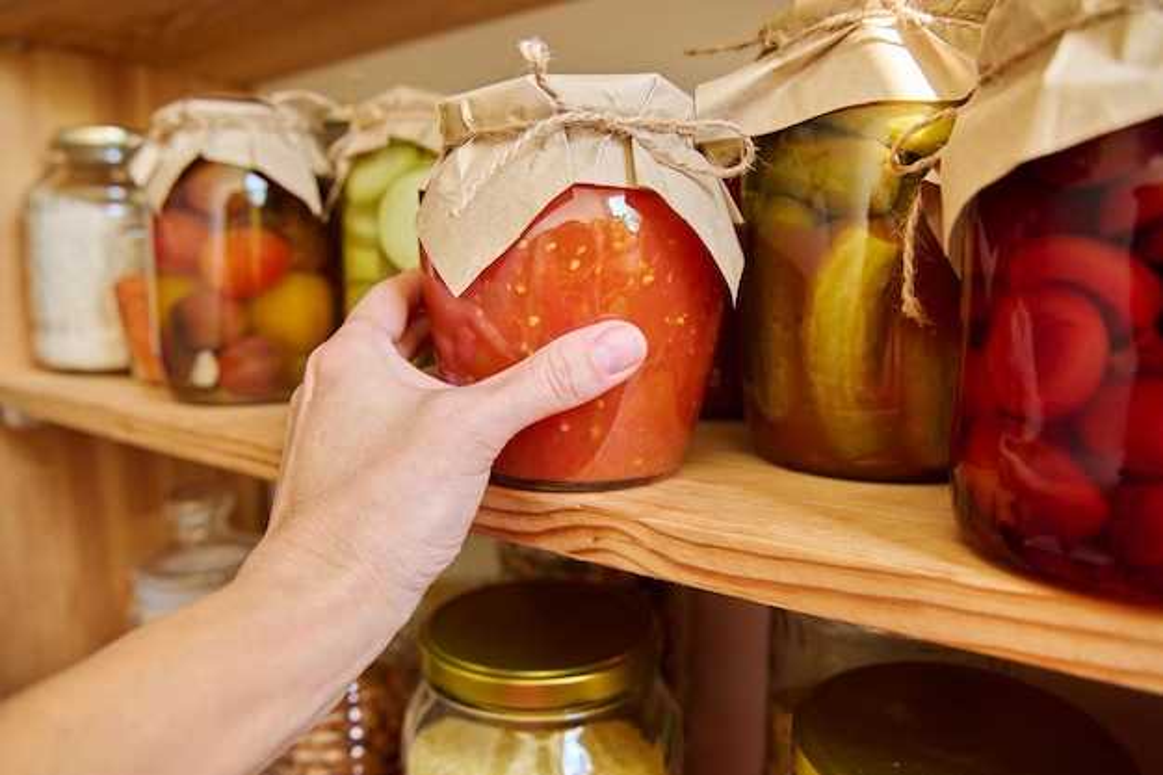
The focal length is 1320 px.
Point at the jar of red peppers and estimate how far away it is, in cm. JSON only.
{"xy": [578, 261], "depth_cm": 43.6}
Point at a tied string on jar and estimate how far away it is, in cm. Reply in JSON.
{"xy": [604, 125], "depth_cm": 43.1}
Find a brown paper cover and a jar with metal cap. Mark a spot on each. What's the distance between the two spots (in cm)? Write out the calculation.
Brown paper cover: at (560, 164), depth ~ 42.9 cm
Jar with metal cap: at (84, 248), depth ~ 75.6 cm
Offset across the image ~ 27.7 cm
Depth offset = 75.6 - 42.9 = 32.7 cm
Straight-line distance = sqrt(offset across the image**2 + depth offset**2) = sqrt(27.7**2 + 32.7**2) = 42.9 cm
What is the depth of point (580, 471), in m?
0.451
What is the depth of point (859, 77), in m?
0.430
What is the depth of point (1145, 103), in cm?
32.7
